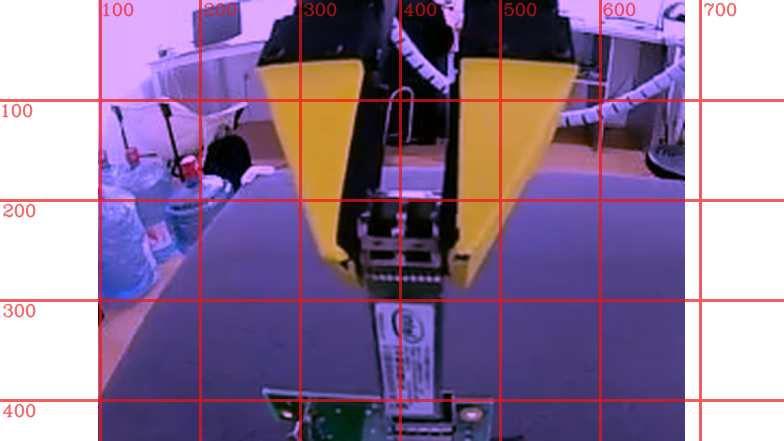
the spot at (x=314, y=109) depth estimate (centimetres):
10.9
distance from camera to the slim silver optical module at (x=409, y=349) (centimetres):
10.6
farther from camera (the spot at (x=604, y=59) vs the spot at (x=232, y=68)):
spot at (x=232, y=68)
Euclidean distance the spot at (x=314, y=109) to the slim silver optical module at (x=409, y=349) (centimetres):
6.3
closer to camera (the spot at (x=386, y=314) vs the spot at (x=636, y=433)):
spot at (x=386, y=314)
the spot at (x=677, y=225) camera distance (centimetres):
43.1
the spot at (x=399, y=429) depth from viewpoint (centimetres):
12.1
